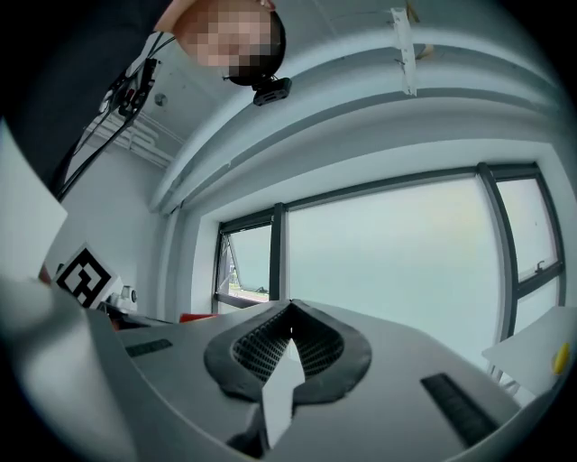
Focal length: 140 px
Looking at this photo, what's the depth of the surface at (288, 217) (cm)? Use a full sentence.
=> Measured from the camera, the surface at (288, 217) is 117.5 cm away.
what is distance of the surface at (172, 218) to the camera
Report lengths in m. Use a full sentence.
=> The camera is separated from the surface at (172, 218) by 1.579 m.
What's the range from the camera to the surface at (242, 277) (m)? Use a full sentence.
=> In camera coordinates, the surface at (242, 277) has a depth of 1.590 m.
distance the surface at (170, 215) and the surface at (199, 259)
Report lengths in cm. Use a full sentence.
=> The distance of the surface at (170, 215) from the surface at (199, 259) is about 100.3 cm.
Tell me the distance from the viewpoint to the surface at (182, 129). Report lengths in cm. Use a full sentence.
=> In camera coordinates, the surface at (182, 129) has a depth of 153.7 cm.
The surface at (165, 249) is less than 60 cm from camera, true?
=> no
